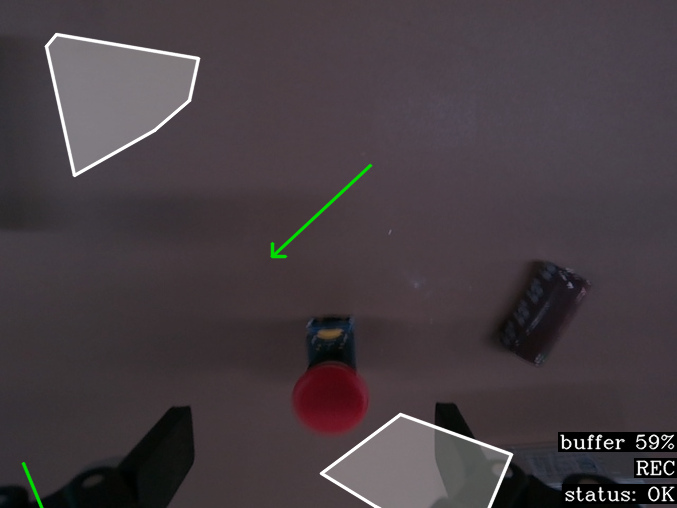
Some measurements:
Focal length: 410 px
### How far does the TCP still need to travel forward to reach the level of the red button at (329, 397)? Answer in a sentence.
Along the tool axis, the red button at (329, 397) sits beyond the tool tip by 4.0 cm.

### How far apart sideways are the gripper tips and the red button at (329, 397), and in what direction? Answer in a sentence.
The off-center distance of the red button at (329, 397) from the gripper centerline is 0.4 cm to the right.

